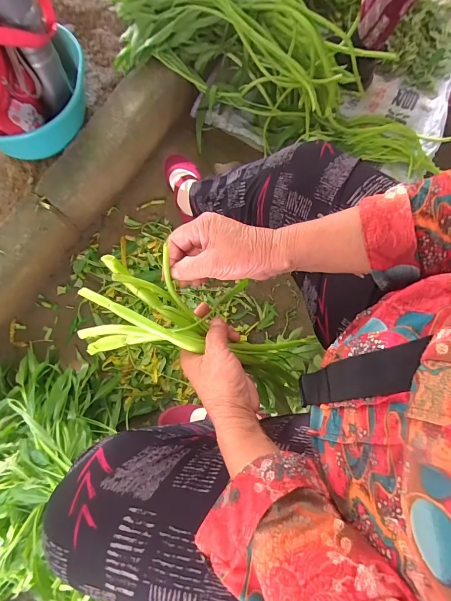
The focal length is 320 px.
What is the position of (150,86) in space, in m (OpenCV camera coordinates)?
(-0.176, -0.484, 0.754)

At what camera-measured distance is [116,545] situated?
0.895 feet

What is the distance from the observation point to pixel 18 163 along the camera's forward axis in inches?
28.78

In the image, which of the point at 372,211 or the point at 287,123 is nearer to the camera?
the point at 372,211

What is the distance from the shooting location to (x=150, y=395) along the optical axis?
70.2cm

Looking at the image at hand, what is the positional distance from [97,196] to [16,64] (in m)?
0.27

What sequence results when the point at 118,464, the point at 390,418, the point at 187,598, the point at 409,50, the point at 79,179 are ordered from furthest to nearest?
the point at 409,50, the point at 79,179, the point at 118,464, the point at 187,598, the point at 390,418

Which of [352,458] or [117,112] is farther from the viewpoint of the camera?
[117,112]

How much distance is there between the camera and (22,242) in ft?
2.16

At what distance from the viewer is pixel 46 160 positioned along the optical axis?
2.436ft

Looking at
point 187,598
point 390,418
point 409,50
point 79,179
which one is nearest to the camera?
point 390,418

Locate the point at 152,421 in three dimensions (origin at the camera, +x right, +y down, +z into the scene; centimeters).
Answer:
(-16.3, 27.0, 69.4)

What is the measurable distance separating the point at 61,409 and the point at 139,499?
15.76 inches

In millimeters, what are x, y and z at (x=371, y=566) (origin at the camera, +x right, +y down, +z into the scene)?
(91, 168, 204)

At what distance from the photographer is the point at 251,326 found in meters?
0.75

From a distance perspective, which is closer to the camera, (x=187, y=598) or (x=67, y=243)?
(x=187, y=598)

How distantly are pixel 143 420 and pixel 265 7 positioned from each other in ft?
3.08

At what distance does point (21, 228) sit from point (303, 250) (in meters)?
0.63

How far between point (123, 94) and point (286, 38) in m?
0.40

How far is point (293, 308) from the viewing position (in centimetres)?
76.5

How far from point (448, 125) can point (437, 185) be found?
841mm

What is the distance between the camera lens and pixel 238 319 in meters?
0.76

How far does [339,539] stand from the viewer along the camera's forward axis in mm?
220
